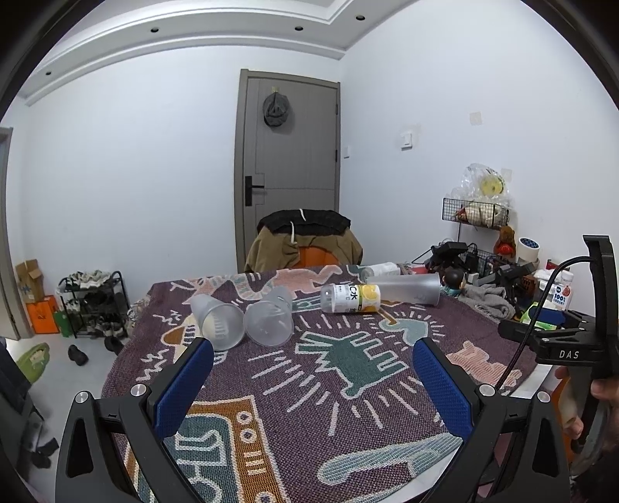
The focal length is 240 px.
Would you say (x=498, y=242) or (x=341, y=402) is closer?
(x=341, y=402)

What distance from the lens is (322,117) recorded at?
1.737 meters

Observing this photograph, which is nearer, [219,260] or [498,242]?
[498,242]

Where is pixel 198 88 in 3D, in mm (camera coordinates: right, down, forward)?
(-877, -1398, 1298)

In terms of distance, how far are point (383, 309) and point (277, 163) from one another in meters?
1.581

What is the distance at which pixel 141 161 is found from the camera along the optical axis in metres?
1.316

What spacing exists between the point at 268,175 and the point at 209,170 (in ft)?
1.533

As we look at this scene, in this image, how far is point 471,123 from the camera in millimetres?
738

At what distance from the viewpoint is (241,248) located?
1.837 m

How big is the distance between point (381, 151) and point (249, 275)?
1.268 m

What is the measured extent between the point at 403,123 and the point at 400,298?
1.145m

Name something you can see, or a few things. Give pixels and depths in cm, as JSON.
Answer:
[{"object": "lemon label", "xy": [350, 298], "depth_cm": 50.2}, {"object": "tall cup", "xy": [406, 288], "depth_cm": 55.9}, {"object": "patterned tablecloth", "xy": [348, 387], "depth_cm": 31.1}]

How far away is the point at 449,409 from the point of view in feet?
0.219

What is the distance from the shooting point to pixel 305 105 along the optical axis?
165.4 cm

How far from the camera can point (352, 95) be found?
155.0 cm

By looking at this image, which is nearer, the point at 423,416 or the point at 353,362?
the point at 423,416

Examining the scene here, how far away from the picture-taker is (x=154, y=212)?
4.865 ft

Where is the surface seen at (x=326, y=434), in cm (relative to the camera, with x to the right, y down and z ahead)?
(1.7, 19.6, 23.4)
